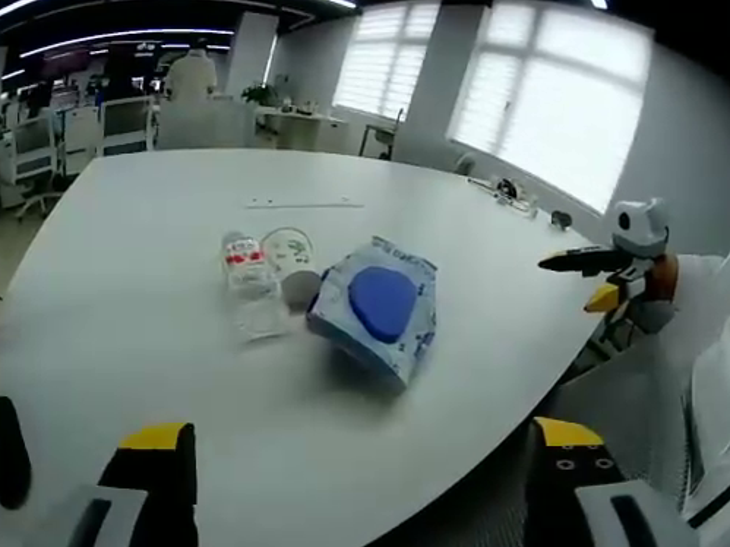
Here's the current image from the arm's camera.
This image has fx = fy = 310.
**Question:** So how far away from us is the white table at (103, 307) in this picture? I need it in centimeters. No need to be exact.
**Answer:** About 26 centimeters from the camera.

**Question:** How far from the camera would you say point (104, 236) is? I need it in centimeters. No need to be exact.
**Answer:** I'd say 37 centimeters.

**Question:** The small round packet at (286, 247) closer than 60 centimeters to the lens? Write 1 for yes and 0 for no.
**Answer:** 1

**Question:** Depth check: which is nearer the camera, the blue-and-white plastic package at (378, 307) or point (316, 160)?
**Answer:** Pretty sure it's the blue-and-white plastic package at (378, 307).

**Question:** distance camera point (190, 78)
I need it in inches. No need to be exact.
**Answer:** Point (190, 78) sits about 75 inches away.

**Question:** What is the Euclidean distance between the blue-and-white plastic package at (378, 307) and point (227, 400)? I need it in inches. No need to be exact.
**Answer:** It's about 7 inches.

